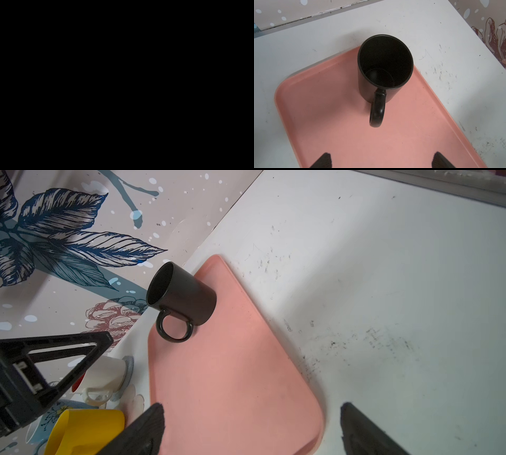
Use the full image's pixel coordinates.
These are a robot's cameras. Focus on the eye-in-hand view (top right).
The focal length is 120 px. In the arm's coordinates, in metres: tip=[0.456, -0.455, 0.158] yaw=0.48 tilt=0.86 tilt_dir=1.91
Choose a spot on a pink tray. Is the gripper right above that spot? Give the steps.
Pink tray: at (358, 141)
Going straight down, the gripper lands at: (367, 148)
Gap right in the image ≈ -0.017 m
Gap up in the image ≈ 0.011 m
Image right, in the arm's axes = (cos(yaw), sin(yaw)) = (cos(0.48), sin(0.48)) = (0.887, 0.462)
Image up, in the arm's axes = (-sin(yaw), cos(yaw)) = (-0.462, 0.887)
Move = gap right × image right + gap up × image up = -0.017 × (0.887, 0.462) + 0.011 × (-0.462, 0.887) = (-0.020, 0.002) m
Goal = tip + move = (0.456, -0.455) + (-0.020, 0.002) = (0.436, -0.453) m
Length of the move = √((-0.020)² + 0.002²) = 0.02010 m
Lined up (within 0.02 m)? 0.02010 ≥ 0.02, so no
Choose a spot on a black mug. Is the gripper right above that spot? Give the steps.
Black mug: at (384, 67)
Going straight down, the gripper lands at: (367, 148)
Gap right in the image ≈ 0.028 m
Gap up in the image ≈ 0.143 m
Image right, in the arm's axes = (cos(yaw), sin(yaw)) = (cos(0.48), sin(0.48)) = (0.887, 0.462)
Image up, in the arm's axes = (-sin(yaw), cos(yaw)) = (-0.462, 0.887)
Move = gap right × image right + gap up × image up = 0.028 × (0.887, 0.462) + 0.143 × (-0.462, 0.887) = (-0.041, 0.140) m
Goal = tip + move = (0.456, -0.455) + (-0.041, 0.140) = (0.415, -0.315) m
Length of the move = √((-0.041)² + 0.140²) = 0.146 m
Lined up (within 0.02 m)? 0.146 ≥ 0.02, so no
